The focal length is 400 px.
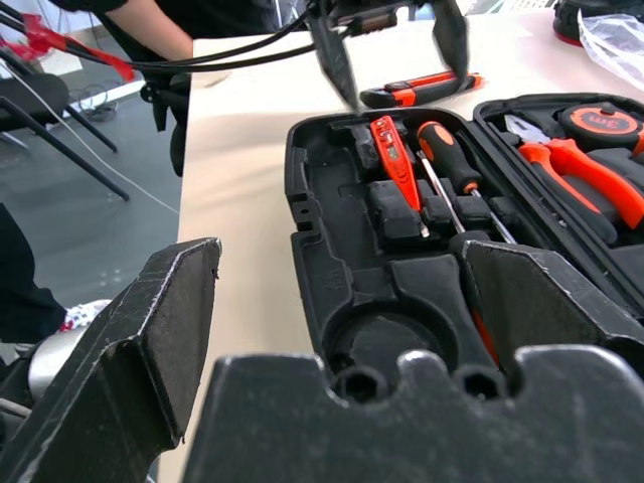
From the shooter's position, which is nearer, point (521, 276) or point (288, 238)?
point (521, 276)

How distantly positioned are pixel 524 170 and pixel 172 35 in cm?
71.6

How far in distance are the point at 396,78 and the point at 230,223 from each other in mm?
285

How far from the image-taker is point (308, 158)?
0.993ft

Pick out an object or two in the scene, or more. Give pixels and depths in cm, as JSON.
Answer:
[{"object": "orange-black utility knife", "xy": [422, 90], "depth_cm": 39.8}]

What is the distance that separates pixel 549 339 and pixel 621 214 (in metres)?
0.231

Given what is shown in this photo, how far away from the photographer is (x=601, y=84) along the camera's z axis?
0.416 meters

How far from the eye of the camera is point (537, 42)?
522 millimetres

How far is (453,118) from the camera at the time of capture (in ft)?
1.045

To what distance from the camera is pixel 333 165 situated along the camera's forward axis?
0.994 feet

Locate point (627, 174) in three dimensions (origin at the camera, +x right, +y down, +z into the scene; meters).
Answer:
(0.203, -0.042, 0.258)

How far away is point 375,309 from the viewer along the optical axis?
19.6cm

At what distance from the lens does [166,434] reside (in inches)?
2.67

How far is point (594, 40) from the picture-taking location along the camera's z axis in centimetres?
43.3

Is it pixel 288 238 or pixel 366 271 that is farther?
pixel 288 238

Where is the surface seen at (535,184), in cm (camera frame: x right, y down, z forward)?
(13.7, -3.4, 24.8)

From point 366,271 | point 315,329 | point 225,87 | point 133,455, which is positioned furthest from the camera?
point 225,87

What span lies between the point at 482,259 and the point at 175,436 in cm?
7.4
